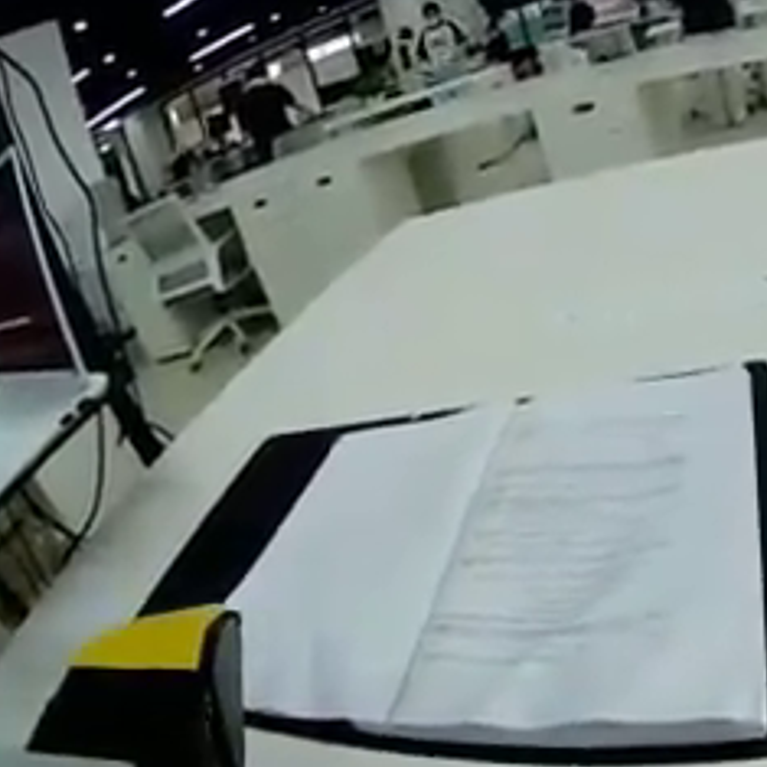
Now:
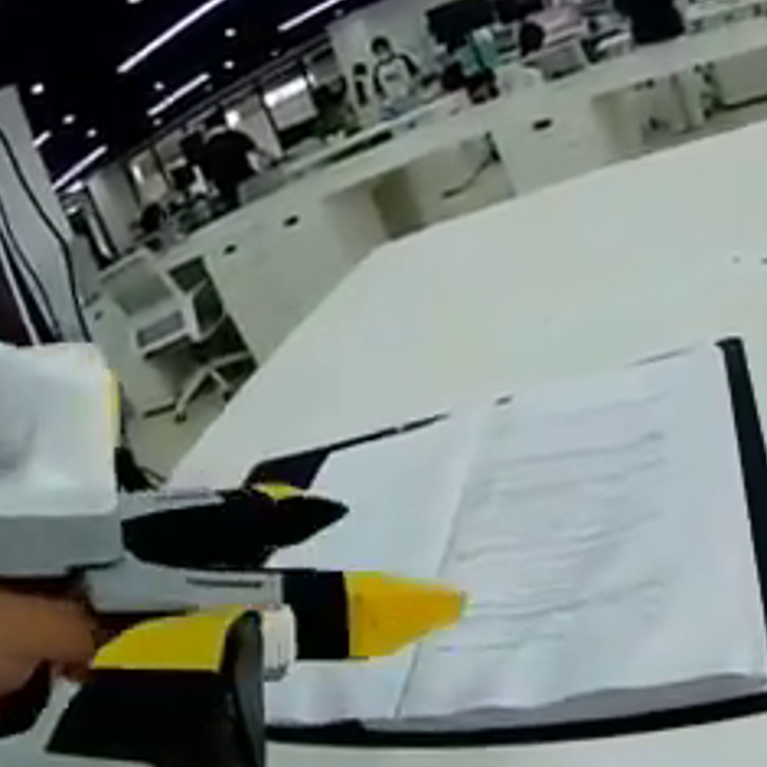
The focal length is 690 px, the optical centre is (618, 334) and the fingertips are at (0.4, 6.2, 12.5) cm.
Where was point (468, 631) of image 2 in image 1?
[467, 642]
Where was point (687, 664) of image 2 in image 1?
[683, 703]
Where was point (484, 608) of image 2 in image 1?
[486, 621]
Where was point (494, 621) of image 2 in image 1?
[494, 635]
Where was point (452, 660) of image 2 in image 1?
[448, 671]
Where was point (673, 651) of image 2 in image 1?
[672, 688]
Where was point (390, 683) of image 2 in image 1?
[384, 687]
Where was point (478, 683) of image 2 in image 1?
[473, 698]
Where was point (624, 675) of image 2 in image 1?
[620, 708]
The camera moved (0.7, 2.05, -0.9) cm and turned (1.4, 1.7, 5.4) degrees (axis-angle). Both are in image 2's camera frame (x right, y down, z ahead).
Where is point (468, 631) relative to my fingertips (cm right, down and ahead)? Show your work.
Match in image 1: (467, 642)
Lens distortion: too large to triangulate
Depth by eye ~ 33.6 cm
Right of the camera ~ -7.9 cm
Down from the camera ~ 15.7 cm
Offset = (right, down, depth) - fingertips = (-7.9, 15.7, 33.6) - (0.4, 6.2, 12.5) = (-8.3, 9.5, 21.1) cm
Between the fingers? no
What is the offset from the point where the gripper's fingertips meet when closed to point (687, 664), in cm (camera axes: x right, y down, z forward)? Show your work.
Match in image 1: (683, 703)
Lens distortion: too large to triangulate
Depth by eye ~ 27.6 cm
Right of the camera ~ 3.0 cm
Down from the camera ~ 14.4 cm
Offset = (right, down, depth) - fingertips = (3.0, 14.4, 27.6) - (0.4, 6.2, 12.5) = (2.6, 8.2, 15.1) cm
Between the fingers? no
